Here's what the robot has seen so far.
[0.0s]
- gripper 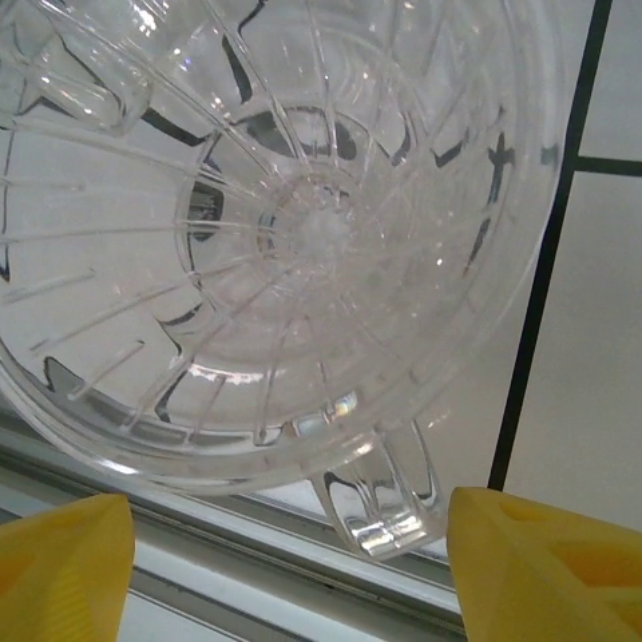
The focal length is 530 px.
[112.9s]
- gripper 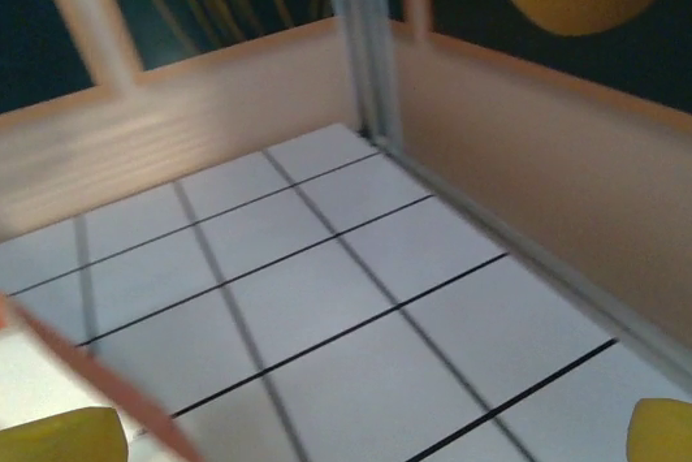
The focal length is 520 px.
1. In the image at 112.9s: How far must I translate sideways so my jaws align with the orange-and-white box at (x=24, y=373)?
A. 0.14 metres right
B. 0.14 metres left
B. 0.14 metres left
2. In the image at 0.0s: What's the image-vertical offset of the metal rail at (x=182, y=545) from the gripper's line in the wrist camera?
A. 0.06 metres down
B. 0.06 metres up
A. 0.06 metres down
